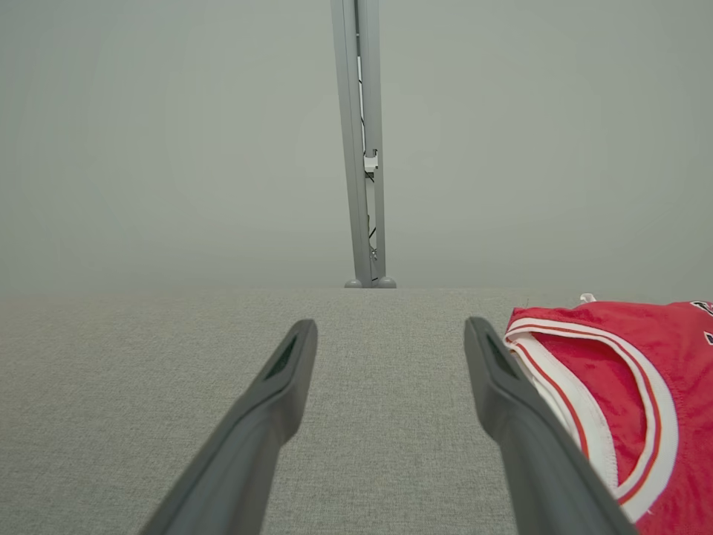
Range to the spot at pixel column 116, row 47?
approx. 673 mm
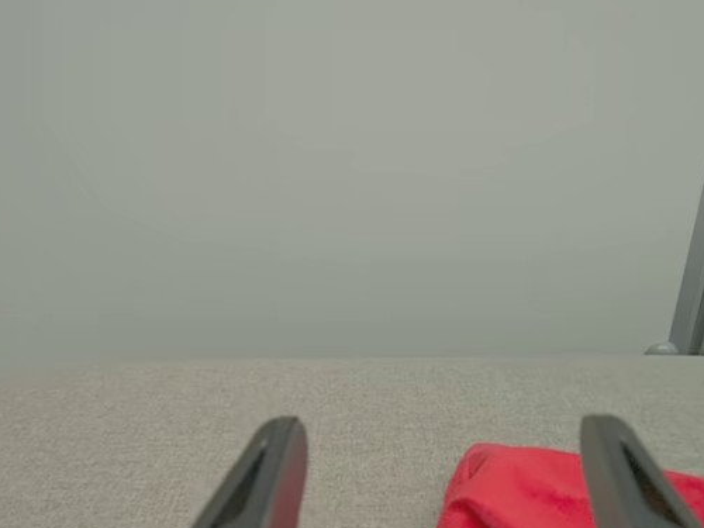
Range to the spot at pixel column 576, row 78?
approx. 660 mm
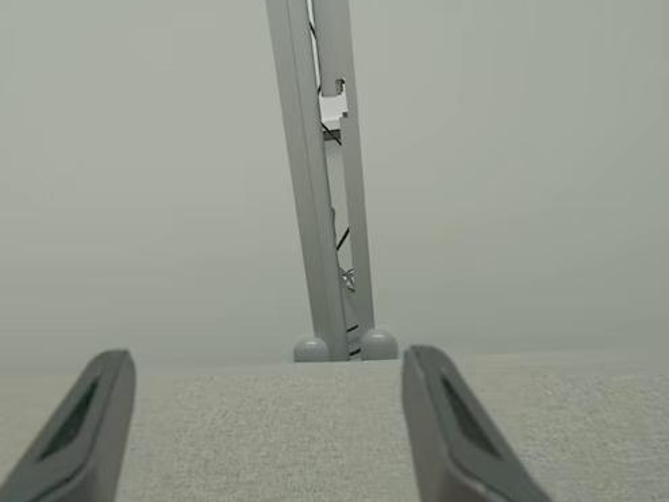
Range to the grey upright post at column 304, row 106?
approx. 650 mm
